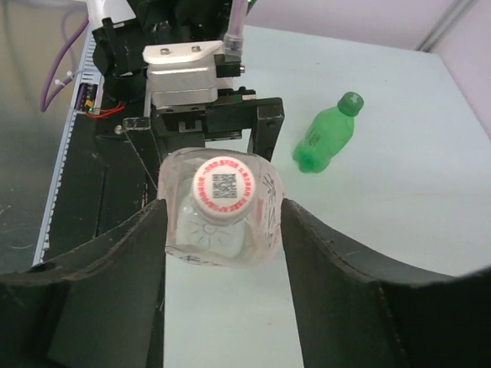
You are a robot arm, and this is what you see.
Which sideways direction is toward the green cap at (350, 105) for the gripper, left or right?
Right
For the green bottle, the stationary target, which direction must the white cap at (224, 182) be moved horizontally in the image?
Right
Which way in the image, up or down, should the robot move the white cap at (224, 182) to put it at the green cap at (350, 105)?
Up
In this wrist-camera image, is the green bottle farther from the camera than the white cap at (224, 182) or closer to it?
Farther
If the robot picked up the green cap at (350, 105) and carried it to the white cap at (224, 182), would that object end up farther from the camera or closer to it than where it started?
Closer
